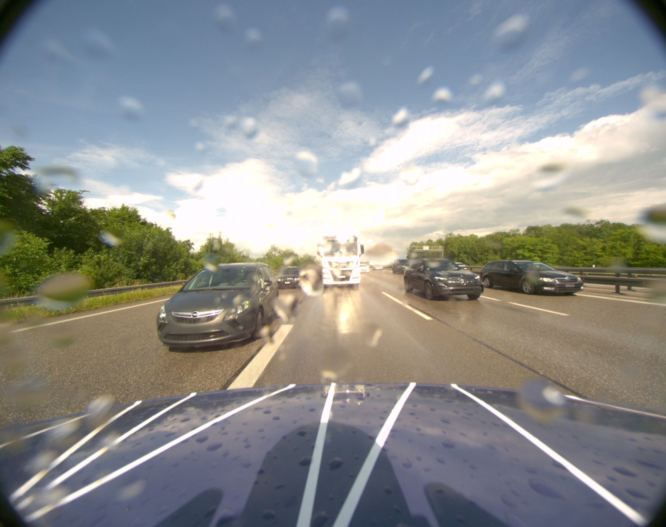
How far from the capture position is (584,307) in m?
7.55

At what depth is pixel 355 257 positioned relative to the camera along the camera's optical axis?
48.4 feet

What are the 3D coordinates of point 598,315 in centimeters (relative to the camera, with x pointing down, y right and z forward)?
(137, 739, 654)

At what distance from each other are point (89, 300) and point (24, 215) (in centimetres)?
852

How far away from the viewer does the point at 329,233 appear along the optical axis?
1626cm

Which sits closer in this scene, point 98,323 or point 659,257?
point 98,323

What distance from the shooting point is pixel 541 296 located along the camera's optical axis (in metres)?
10.1

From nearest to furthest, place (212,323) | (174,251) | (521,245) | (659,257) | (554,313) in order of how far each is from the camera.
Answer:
1. (212,323)
2. (554,313)
3. (174,251)
4. (659,257)
5. (521,245)

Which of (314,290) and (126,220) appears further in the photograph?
(126,220)

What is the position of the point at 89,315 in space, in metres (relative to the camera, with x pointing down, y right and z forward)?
(1.93, -9.63, 9.20)

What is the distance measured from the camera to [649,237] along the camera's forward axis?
41.6 metres

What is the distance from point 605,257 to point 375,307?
5889 cm

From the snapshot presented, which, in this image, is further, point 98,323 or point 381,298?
point 381,298

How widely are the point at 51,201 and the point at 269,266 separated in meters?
33.4

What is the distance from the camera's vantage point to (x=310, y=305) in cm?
942

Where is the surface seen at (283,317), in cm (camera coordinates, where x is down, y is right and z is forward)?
(164, -165, 751)

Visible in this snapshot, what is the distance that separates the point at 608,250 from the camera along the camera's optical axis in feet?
145

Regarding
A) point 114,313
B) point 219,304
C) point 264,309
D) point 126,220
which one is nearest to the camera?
point 219,304

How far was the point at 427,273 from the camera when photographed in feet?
32.9

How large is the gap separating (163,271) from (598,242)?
231 feet

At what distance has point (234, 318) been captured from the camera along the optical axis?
4.23 meters

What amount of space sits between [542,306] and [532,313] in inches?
63.5

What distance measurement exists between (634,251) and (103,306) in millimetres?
70097
